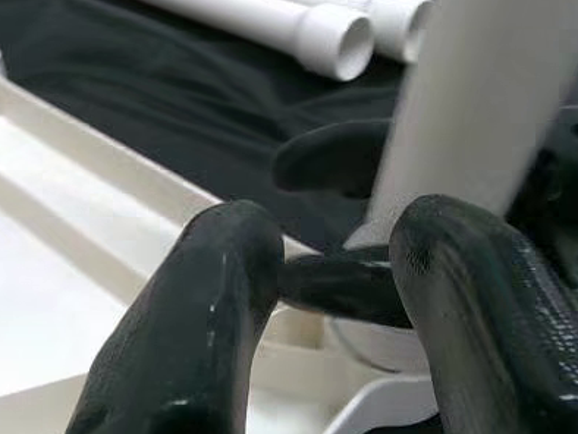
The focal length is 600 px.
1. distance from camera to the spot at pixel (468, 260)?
7.4 cm
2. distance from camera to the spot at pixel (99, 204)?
32.0 cm
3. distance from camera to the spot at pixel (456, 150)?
16.2 cm
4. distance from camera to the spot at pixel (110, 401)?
6.1 cm
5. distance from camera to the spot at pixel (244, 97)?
41.8 cm
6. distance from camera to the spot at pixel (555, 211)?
18.2 cm
